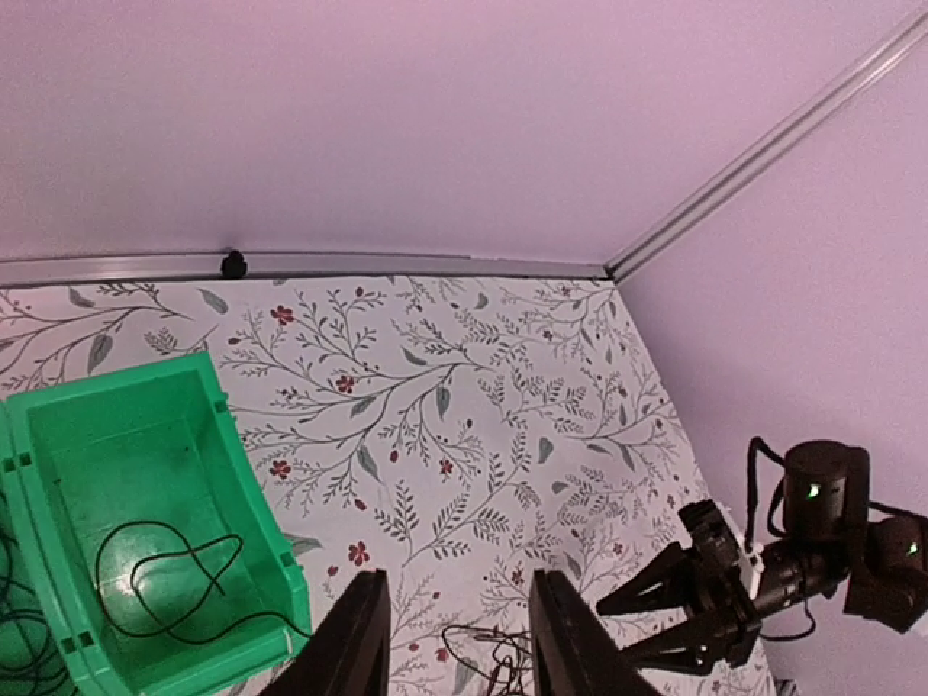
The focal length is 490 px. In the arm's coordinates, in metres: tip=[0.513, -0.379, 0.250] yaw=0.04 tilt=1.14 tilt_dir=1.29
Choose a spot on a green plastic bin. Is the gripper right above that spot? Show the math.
Green plastic bin: pixel (113, 450)
Going straight down, the gripper lands at: (245, 604)
Offset right in the image: about -0.103 m
Offset up in the image: about 0.078 m
Image right, in the arm's axes = (cos(yaw), sin(yaw)) = (cos(0.04), sin(0.04)) = (0.999, 0.040)
Image up, in the arm's axes = (-sin(yaw), cos(yaw)) = (-0.040, 0.999)
Move = offset right * image right + offset up * image up = -0.103 * (0.999, 0.040) + 0.078 * (-0.040, 0.999) = (-0.106, 0.074) m
Goal = tip + move = (0.513, -0.379) + (-0.106, 0.074) = (0.407, -0.305) m
Distance to move = sqrt((-0.106)^2 + 0.074^2) = 0.129 m
Lined up (within 0.02 m)? 0.129 >= 0.02, so no
